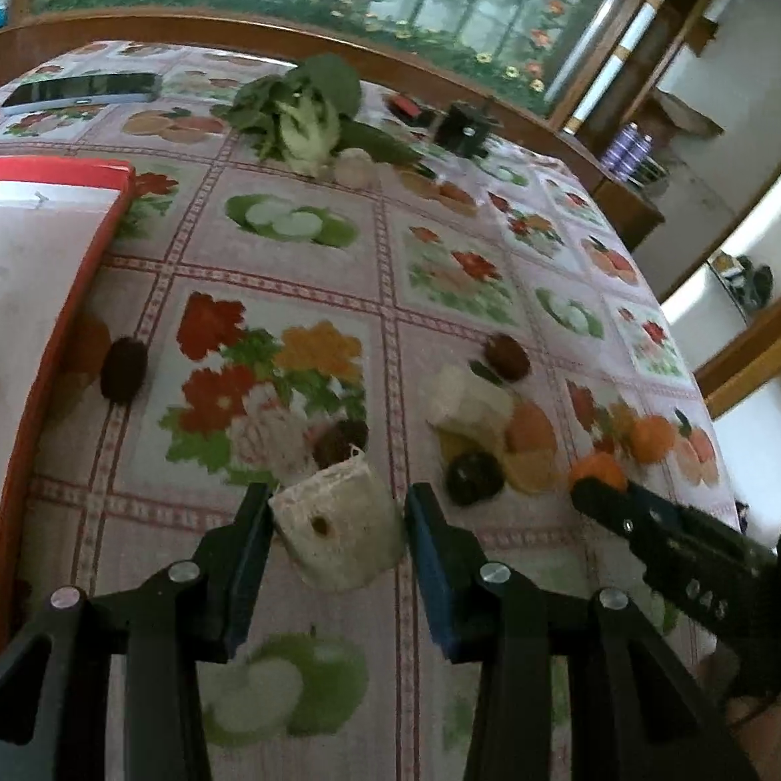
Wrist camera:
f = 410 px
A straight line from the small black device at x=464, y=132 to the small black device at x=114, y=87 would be 385 millimetres long.
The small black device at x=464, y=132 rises 58 millimetres from the table.
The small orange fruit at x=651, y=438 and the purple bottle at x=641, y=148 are 1382 millimetres apart.
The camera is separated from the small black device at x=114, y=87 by 276 millimetres.
